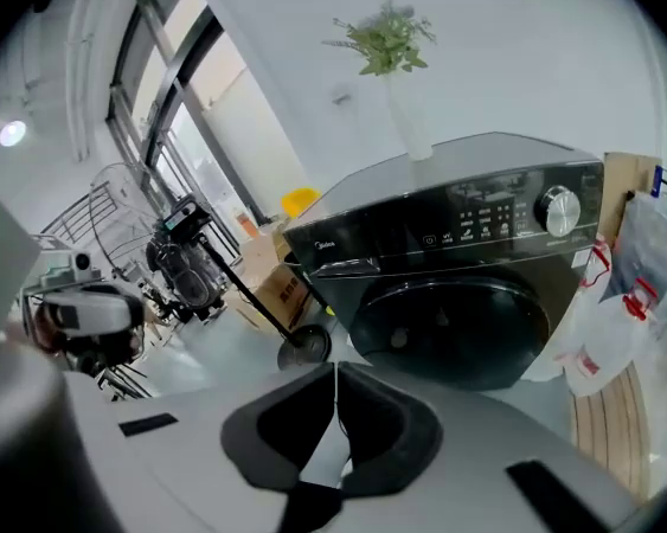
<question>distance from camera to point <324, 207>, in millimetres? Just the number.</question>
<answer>380</answer>
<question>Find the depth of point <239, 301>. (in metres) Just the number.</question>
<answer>1.241</answer>
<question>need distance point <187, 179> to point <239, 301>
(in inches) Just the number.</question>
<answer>78.1</answer>
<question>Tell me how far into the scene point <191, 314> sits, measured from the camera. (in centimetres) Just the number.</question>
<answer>282.2</answer>
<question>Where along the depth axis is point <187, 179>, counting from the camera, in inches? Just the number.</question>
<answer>73.8</answer>
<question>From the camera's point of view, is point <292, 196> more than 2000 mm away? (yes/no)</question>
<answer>no</answer>
